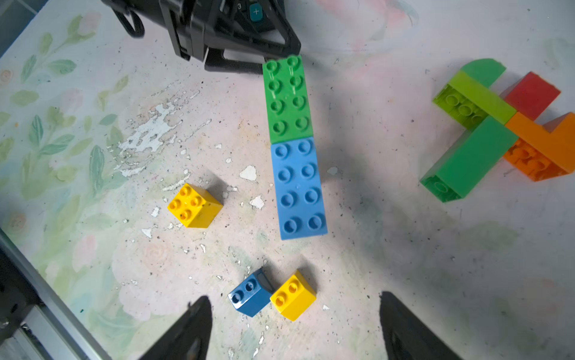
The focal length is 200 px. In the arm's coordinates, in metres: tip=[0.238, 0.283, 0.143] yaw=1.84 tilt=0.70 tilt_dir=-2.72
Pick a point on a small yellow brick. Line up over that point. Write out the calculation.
Small yellow brick: pixel (292, 296)
Spot straight below the gripper: (307, 265)
Gap right in the image ≈ -0.012 m
Gap up in the image ≈ -0.023 m
Image right, in the arm's axes = (cos(yaw), sin(yaw)) = (cos(1.84), sin(1.84)) = (-0.266, 0.964)
Image up, in the arm's axes = (-sin(yaw), cos(yaw)) = (-0.964, -0.266)
Move = gap right × image right + gap up × image up = -0.012 × (-0.266, 0.964) + (-0.023) × (-0.964, -0.266) = (0.025, -0.005) m
Target = tip + move = (0.238, 0.283) + (0.025, -0.005) = (0.263, 0.278) m
Length of the move = √(0.025² + (-0.005)²) = 0.025 m
Lined up to begin with (within 0.02 m)? 0.025 ≥ 0.02, so no
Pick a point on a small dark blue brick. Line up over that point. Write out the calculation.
Small dark blue brick: pixel (249, 296)
Spot straight below the gripper: (307, 265)
Gap right in the image ≈ -0.055 m
Gap up in the image ≈ -0.024 m
Image right, in the arm's axes = (cos(yaw), sin(yaw)) = (cos(1.84), sin(1.84)) = (-0.266, 0.964)
Image up, in the arm's axes = (-sin(yaw), cos(yaw)) = (-0.964, -0.266)
Move = gap right × image right + gap up × image up = -0.055 × (-0.266, 0.964) + (-0.024) × (-0.964, -0.266) = (0.038, -0.047) m
Target = tip + move = (0.238, 0.283) + (0.038, -0.047) = (0.276, 0.236) m
Length of the move = √(0.038² + (-0.047)²) = 0.060 m
Lined up to begin with (within 0.02 m)? 0.060 ≥ 0.02, so no
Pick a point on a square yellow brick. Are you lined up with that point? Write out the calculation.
Square yellow brick: pixel (194, 205)
Spot straight below the gripper: (307, 265)
Gap right in the image ≈ -0.113 m
Gap up in the image ≈ 0.057 m
Image right, in the arm's axes = (cos(yaw), sin(yaw)) = (cos(1.84), sin(1.84)) = (-0.266, 0.964)
Image up, in the arm's axes = (-sin(yaw), cos(yaw)) = (-0.964, -0.266)
Move = gap right × image right + gap up × image up = -0.113 × (-0.266, 0.964) + 0.057 × (-0.964, -0.266) = (-0.025, -0.124) m
Target = tip + move = (0.238, 0.283) + (-0.025, -0.124) = (0.213, 0.159) m
Length of the move = √((-0.025)² + (-0.124)²) = 0.126 m
Lined up (within 0.02 m)? 0.126 ≥ 0.02, so no
